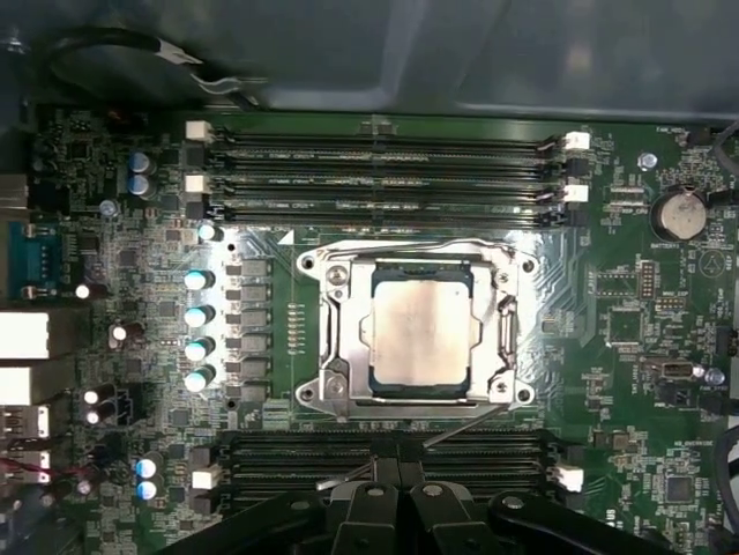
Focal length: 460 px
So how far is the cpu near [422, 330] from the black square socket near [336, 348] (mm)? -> Measured in 3D, the distance from the cpu near [422, 330] to the black square socket near [336, 348] is 36 millimeters.
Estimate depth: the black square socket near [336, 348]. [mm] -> From where the picture was taken, the black square socket near [336, 348] is about 192 millimeters away.
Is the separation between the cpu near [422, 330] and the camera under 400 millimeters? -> yes
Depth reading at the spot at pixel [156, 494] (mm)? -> The spot at pixel [156, 494] lies at roughly 193 millimeters from the camera.
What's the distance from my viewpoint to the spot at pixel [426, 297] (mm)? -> The spot at pixel [426, 297] lies at roughly 189 millimeters from the camera.
